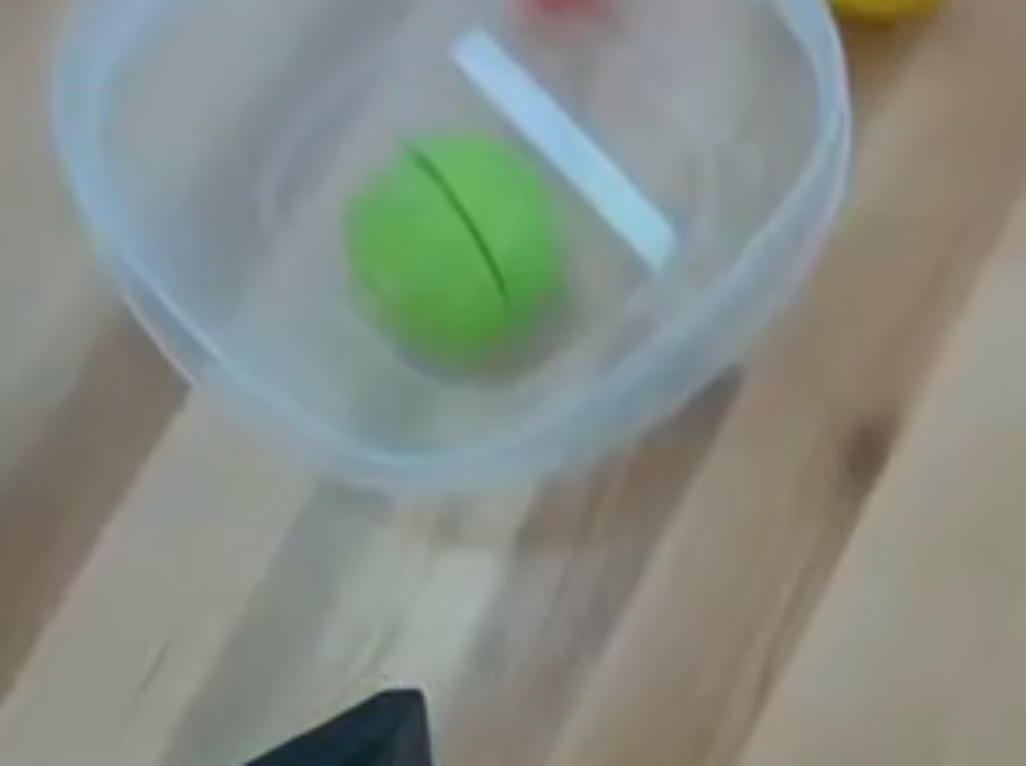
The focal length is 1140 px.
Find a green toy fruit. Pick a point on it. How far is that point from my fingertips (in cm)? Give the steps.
Where the fingertips would meet: at (785, 734), depth ~ 11.0 cm
Green toy fruit: at (446, 229), depth ~ 26.3 cm
Forward = object depth - fingertip depth = 26.3 - 11.0 = 15.3 cm
Right of the fingertips ~ -6.4 cm
Down from the fingertips ~ -9.0 cm
Straight-line distance = sqrt(forward**2 + right**2 + down**2) = sqrt(15.3**2 + (-6.4)**2 + (-9.0)**2) = 18.9 cm
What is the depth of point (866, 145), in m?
0.316
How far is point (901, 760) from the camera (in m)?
0.286
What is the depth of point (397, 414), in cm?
30.0
